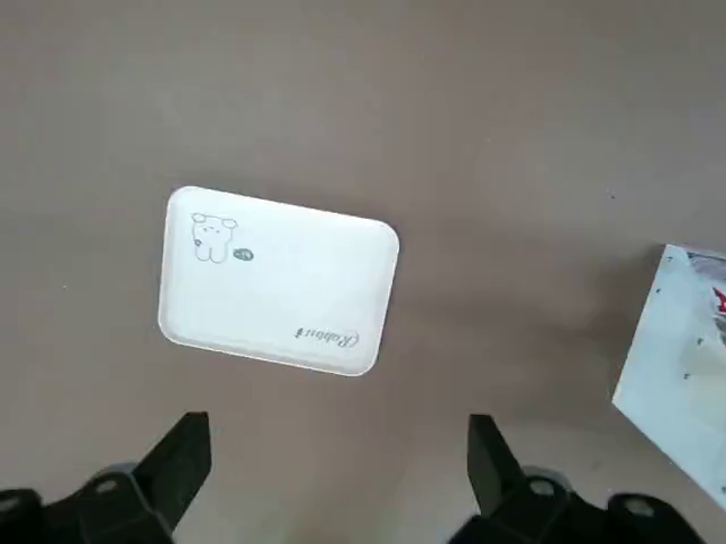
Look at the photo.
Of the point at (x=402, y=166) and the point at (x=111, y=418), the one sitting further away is the point at (x=111, y=418).
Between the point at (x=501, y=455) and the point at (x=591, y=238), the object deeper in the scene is the point at (x=591, y=238).
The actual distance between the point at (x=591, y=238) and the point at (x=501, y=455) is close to 546 mm.
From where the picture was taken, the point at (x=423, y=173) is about 565 mm away.
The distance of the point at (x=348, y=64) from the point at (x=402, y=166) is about 140 mm.
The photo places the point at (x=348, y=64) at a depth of 538 mm.
